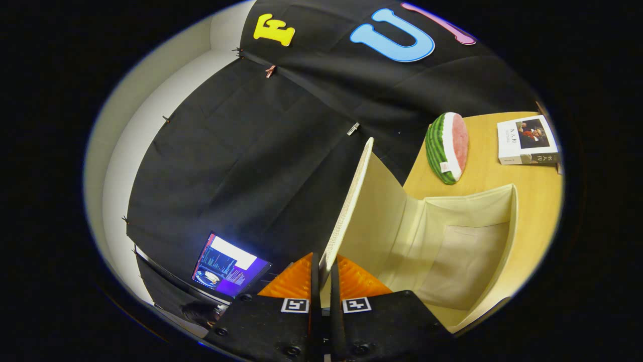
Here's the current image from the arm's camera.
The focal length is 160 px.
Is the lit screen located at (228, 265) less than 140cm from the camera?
yep
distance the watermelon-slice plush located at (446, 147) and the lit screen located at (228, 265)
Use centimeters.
Somewhere around 112.2cm.
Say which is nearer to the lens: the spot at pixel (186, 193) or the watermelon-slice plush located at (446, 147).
It's the watermelon-slice plush located at (446, 147).
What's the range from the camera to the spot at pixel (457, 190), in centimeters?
It's roughly 38.9cm from the lens.
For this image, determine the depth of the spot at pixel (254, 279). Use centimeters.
The spot at pixel (254, 279) sits about 71.8cm away.
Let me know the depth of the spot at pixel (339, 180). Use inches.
Its depth is about 38.1in.
